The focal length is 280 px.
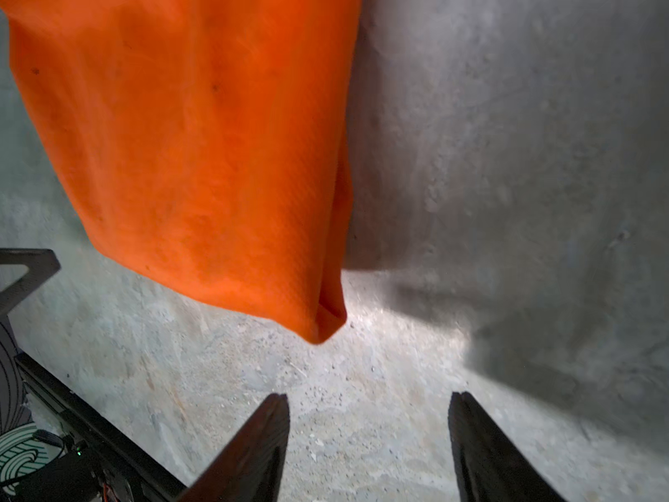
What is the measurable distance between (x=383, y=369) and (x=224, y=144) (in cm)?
10.8

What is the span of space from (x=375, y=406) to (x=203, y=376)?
0.14 meters

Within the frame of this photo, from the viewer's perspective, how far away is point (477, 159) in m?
0.08

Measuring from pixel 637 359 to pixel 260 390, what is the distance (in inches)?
6.90

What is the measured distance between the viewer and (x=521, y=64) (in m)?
0.07

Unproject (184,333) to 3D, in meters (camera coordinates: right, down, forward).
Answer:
(-0.105, 0.054, 0.212)

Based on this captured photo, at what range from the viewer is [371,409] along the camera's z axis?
0.435 feet

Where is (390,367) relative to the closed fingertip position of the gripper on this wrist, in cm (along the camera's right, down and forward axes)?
(1.4, -0.3, 2.6)

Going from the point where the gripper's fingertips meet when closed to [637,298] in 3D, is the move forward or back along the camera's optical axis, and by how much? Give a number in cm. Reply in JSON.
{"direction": "back", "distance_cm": 2.3}

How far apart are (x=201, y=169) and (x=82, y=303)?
0.29m

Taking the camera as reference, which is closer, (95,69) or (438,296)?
(438,296)

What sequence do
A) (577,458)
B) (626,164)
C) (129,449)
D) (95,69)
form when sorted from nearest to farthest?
1. (626,164)
2. (577,458)
3. (95,69)
4. (129,449)

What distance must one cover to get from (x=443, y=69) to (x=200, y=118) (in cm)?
9.1

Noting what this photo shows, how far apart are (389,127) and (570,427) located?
11.5cm

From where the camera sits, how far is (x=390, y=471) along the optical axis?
0.14 m

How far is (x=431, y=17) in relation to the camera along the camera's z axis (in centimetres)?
8.2

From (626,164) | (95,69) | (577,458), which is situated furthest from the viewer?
(95,69)

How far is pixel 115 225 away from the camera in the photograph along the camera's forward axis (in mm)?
162

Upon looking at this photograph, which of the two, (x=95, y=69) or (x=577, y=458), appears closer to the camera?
(x=577, y=458)

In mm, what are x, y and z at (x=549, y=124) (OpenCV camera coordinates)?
(61, -33, 73)

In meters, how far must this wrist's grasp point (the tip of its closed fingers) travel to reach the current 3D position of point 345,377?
0.04

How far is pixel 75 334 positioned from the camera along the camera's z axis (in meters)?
0.34

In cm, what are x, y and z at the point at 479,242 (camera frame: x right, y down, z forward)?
(4.9, -0.3, 9.0)

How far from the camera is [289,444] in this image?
0.17 meters

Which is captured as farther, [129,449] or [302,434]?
[129,449]

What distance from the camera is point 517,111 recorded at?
76 millimetres

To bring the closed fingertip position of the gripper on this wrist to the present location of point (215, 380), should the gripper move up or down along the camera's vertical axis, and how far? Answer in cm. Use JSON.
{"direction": "down", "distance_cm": 3.4}
